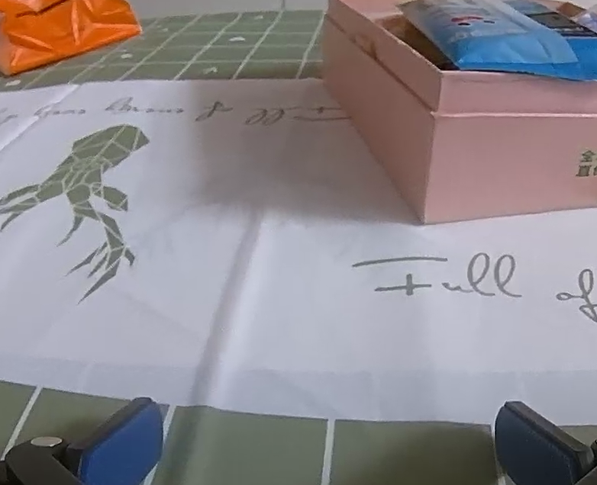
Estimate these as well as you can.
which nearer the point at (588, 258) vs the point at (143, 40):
The point at (588, 258)
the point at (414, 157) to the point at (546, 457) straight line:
15.7 cm
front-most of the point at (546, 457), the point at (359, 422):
The point at (546, 457)
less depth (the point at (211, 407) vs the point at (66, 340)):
The point at (211, 407)
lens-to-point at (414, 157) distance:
23.8 cm
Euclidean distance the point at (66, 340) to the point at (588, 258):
20.8 cm
